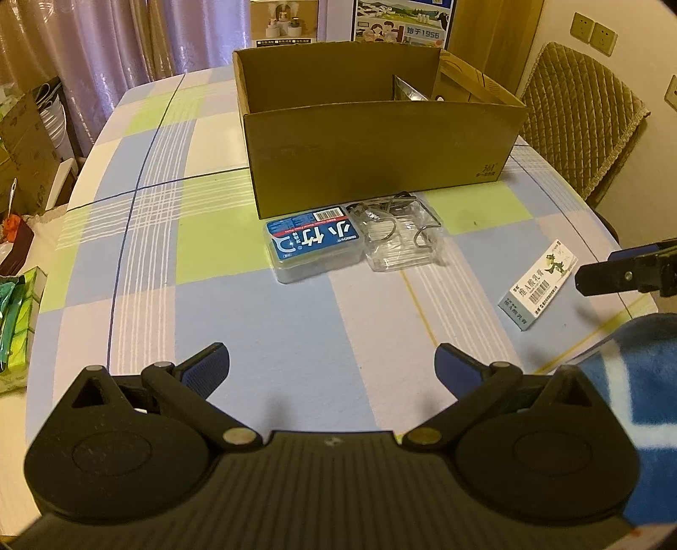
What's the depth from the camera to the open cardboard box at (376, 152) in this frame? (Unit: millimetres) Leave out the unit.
274
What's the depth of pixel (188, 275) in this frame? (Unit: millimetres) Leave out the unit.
262
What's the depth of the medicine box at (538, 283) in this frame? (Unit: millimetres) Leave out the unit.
254
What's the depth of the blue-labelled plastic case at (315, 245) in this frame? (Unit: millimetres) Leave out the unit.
253
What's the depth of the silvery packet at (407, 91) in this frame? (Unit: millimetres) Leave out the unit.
382
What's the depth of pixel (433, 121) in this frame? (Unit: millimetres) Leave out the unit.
258
